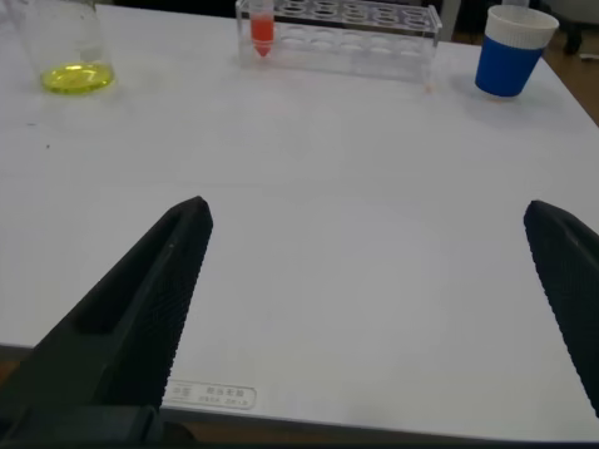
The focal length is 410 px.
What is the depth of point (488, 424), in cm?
22.2
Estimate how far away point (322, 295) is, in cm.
27.3
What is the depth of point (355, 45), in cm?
52.1
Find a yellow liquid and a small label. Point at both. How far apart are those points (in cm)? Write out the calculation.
Yellow liquid: at (80, 77), depth ≈ 41.8 cm
Small label: at (203, 394), depth ≈ 21.9 cm
Offset in the image plane ≈ 31.4 cm
Depth offset = 41.8 − 21.9 = 19.9 cm
Distance = √(offset in the image plane² + depth offset²) = √(31.4² + 19.9²) = 37.2 cm
